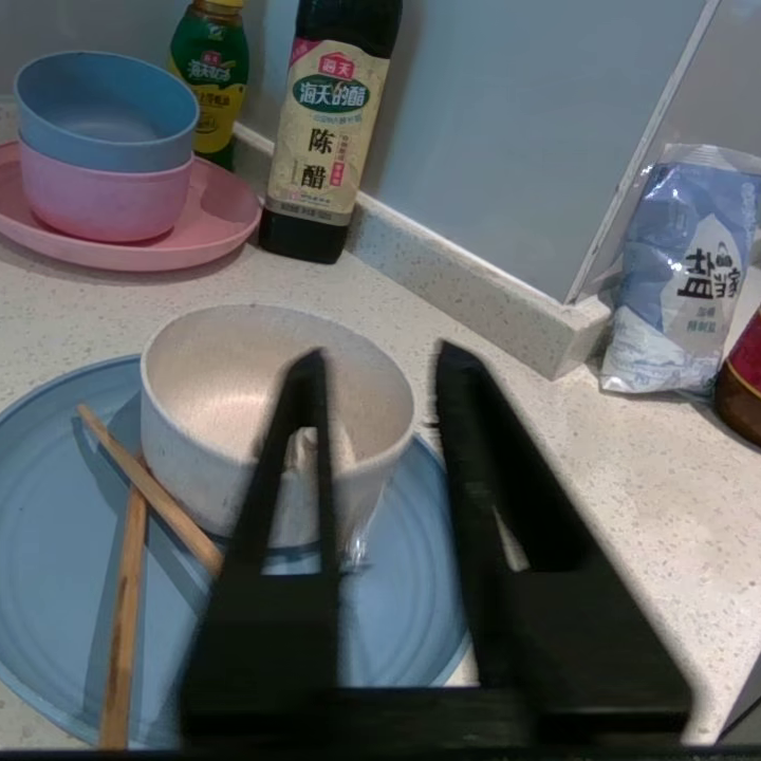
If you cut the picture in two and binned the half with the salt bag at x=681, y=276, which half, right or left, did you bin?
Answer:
right
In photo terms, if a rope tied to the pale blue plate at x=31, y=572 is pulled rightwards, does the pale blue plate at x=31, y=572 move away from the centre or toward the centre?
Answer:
toward the centre
